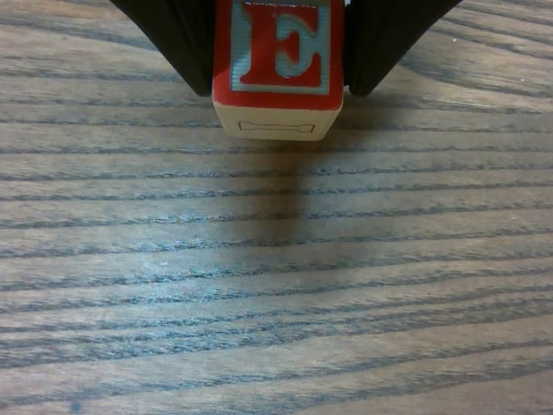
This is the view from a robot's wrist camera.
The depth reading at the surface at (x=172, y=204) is 11.3 cm.
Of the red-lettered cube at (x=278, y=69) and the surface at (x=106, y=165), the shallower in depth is the red-lettered cube at (x=278, y=69).
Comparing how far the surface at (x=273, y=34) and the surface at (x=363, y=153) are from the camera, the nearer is the surface at (x=273, y=34).
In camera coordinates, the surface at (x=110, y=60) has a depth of 11.4 cm.
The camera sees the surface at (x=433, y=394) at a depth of 11.2 cm.
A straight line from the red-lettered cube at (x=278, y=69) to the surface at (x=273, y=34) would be 0.8 cm long.
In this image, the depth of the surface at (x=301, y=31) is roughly 7.8 cm.
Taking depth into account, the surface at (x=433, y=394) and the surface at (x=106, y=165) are 12.1 cm apart.
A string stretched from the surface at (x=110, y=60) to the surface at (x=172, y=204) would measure 4.8 cm.
